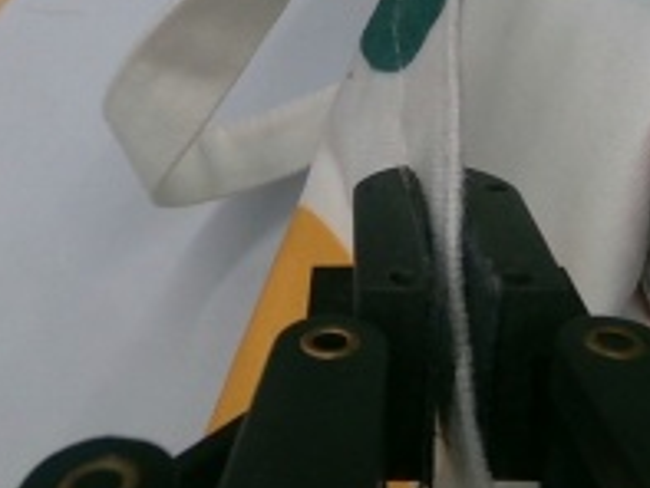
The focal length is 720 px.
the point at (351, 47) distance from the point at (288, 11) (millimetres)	33
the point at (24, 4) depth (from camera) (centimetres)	30.3
